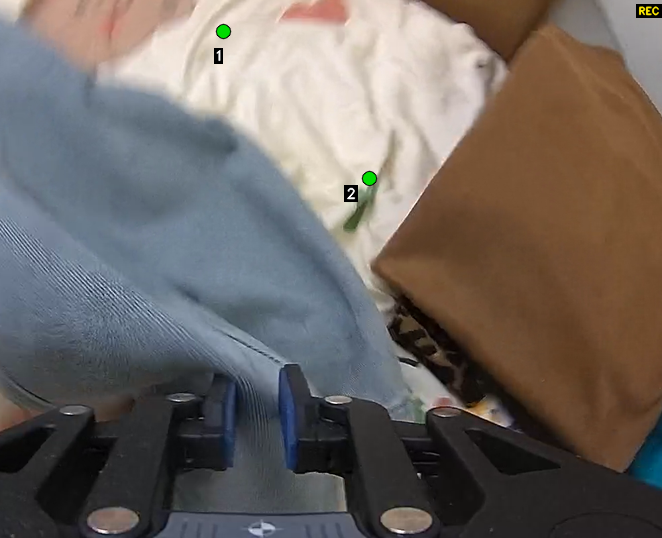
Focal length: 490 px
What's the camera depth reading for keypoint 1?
About 17.9 inches.
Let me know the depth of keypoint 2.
About 16.6 inches.
